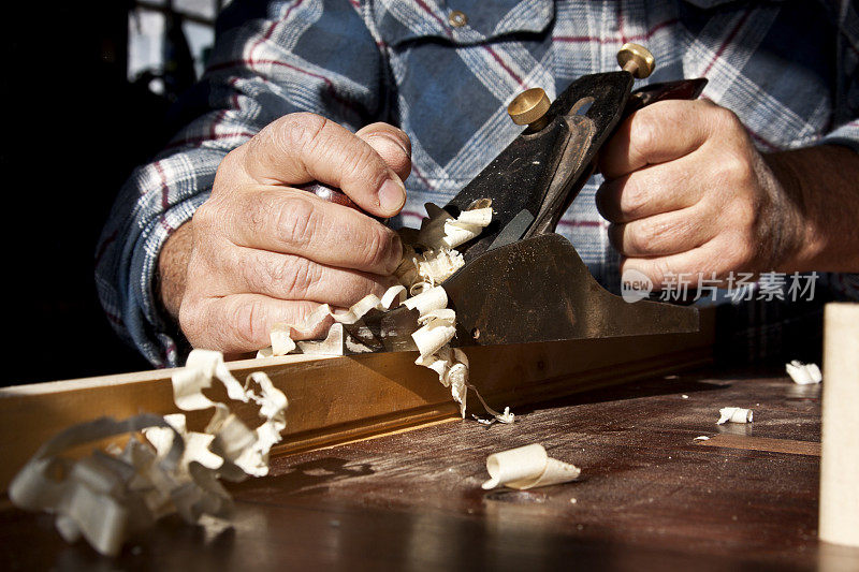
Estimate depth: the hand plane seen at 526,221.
That's 48.6 cm.
